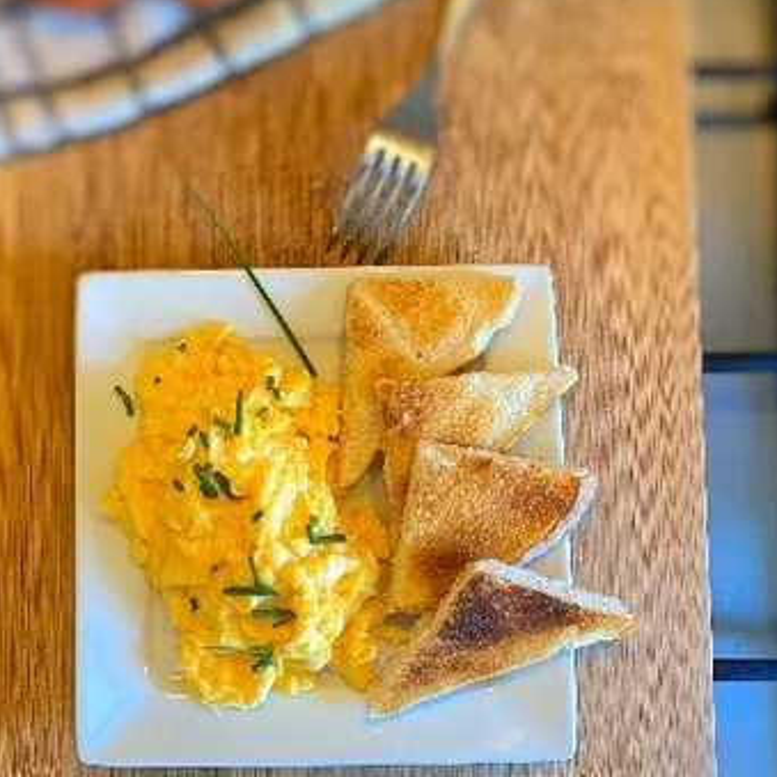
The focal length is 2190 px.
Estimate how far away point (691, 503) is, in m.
0.836
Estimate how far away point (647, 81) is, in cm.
86.2
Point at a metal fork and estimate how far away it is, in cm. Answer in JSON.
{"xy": [413, 115], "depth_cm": 85.8}
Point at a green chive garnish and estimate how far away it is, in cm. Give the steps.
Position in the image: (253, 278)
Edge pixels: (189, 182), (317, 377)
Apparent size = √((317 - 189)² + (377 - 182)²) = 233 px
Actual size ≈ 9.0 cm
Distance = focal length · actual size / apparent size = 2190 · 9.0 / 233 = 84.6 cm
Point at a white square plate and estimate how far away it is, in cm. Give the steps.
Position in the image: (138, 615)
Edge pixels: (138, 276), (372, 762)
Apparent size = √((372 - 138)² + (762 - 276)²) = 539 px
Actual size ≈ 19.9 cm
Distance = focal length · actual size / apparent size = 2190 · 19.9 / 539 = 80.9 cm
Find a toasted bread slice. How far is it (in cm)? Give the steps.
Position in the image: (493, 633)
Edge pixels: (365, 695), (613, 599)
Apparent size = √((613 - 365)² + (695 - 599)²) = 266 px
Actual size ≈ 9.6 cm
Distance = focal length · actual size / apparent size = 2190 · 9.6 / 266 = 79.0 cm
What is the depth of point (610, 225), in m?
0.852
